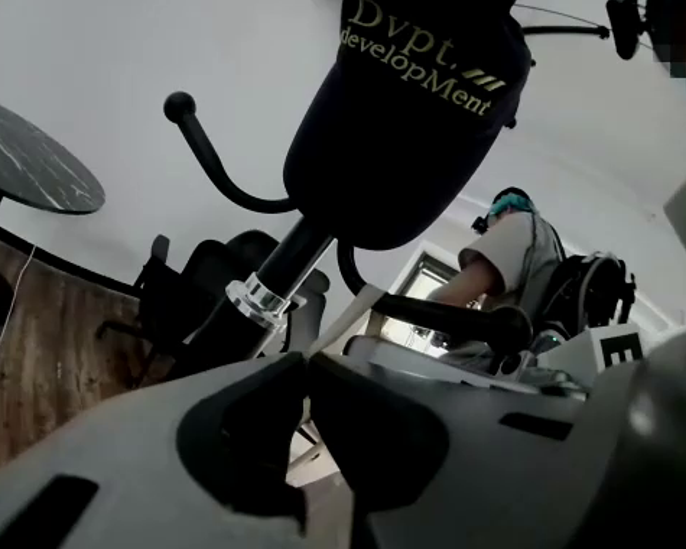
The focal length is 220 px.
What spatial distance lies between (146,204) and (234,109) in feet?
2.755

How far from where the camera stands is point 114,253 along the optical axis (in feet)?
2.970

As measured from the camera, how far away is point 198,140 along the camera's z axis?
0.330 feet

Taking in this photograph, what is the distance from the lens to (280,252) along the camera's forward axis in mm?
147

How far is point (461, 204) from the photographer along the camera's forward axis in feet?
4.763

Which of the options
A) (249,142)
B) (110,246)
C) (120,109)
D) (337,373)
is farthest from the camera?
(249,142)

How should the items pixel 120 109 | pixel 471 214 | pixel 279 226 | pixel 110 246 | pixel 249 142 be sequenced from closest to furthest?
pixel 120 109 < pixel 110 246 < pixel 249 142 < pixel 471 214 < pixel 279 226

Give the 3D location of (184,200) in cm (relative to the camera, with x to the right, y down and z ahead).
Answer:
(-102.3, -47.0, 112.7)

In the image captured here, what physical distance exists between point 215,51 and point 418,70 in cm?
155.6

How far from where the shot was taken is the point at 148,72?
0.553 metres

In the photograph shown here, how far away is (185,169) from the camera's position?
103.0 cm

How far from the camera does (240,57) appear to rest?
856 mm

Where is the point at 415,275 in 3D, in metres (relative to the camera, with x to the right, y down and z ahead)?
(0.668, 0.013, 2.020)

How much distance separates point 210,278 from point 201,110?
1081 millimetres

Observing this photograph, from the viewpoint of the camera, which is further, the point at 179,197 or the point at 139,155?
the point at 179,197

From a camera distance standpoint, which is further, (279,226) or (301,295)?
(279,226)

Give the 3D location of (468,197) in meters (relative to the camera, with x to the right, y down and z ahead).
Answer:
(0.885, -0.508, 1.385)

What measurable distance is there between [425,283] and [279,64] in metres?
2.172

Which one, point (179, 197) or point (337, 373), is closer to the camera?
point (337, 373)

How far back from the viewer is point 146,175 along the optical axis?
2.816ft

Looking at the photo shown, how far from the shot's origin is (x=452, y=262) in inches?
74.02

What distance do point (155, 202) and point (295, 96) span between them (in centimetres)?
129.1

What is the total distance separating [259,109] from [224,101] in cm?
26.8
